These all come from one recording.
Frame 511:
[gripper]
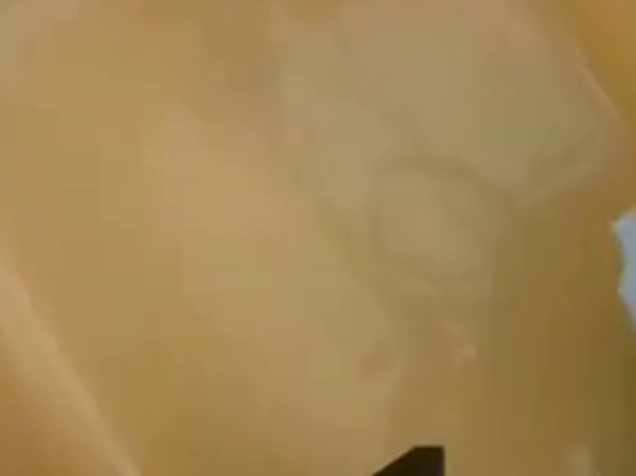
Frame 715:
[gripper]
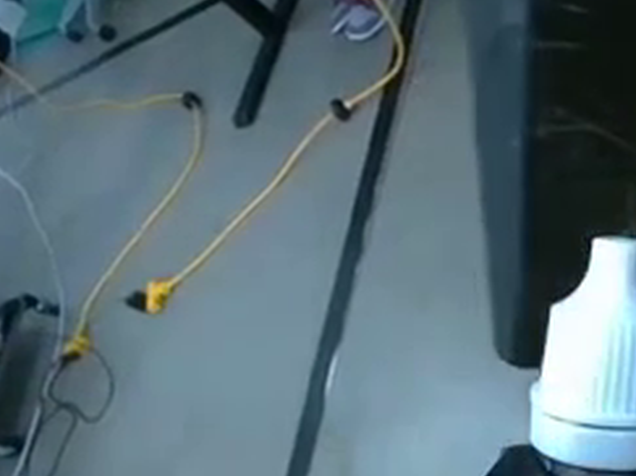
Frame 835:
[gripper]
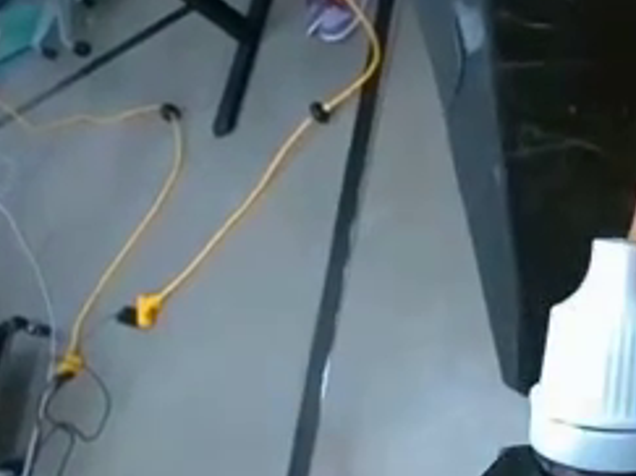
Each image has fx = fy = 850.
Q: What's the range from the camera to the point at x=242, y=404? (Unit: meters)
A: Looks like 2.205 metres.
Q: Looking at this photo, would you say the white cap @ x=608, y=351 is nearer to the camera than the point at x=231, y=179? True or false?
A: true
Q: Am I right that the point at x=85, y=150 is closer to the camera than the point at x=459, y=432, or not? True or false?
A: false
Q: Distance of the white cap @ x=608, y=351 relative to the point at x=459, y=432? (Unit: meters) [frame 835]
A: roughly 1.593 metres
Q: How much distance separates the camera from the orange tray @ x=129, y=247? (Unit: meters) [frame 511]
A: The camera is 0.161 metres from the orange tray @ x=129, y=247.
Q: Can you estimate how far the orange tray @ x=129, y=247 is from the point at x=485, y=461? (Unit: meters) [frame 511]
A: roughly 0.073 metres
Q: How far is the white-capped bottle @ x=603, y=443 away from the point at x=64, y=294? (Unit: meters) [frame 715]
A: roughly 3.274 metres
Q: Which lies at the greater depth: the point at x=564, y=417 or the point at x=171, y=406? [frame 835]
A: That would be the point at x=171, y=406.
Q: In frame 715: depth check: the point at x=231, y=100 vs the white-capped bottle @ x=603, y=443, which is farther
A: My answer is the point at x=231, y=100.
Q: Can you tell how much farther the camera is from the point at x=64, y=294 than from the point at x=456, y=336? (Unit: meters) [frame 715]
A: I'd say 1.457 metres.
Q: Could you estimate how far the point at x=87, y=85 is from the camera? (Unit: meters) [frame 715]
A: It's about 4.183 metres away.
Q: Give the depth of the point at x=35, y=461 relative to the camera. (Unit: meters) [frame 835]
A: I'd say 2.856 metres.
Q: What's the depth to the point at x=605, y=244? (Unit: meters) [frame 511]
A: Its depth is about 0.127 metres.
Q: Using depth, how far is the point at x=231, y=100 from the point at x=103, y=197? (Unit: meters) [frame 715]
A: It comes to 0.672 metres.
